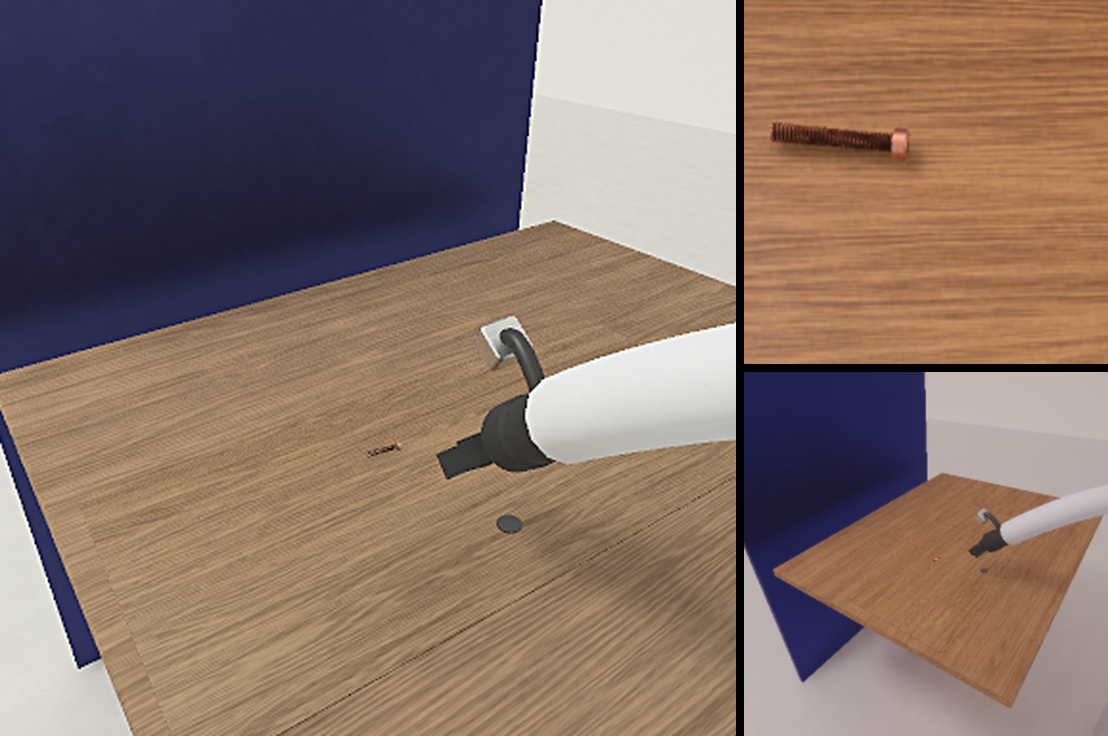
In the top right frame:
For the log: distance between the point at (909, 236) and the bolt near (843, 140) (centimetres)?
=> 3 cm
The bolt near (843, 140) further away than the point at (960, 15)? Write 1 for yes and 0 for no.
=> 0
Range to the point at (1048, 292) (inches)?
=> 8 in
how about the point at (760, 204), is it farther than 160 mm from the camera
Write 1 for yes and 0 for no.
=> 1
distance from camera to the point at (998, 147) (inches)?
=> 9 in
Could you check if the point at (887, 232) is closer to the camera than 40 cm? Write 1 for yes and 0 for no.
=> 1
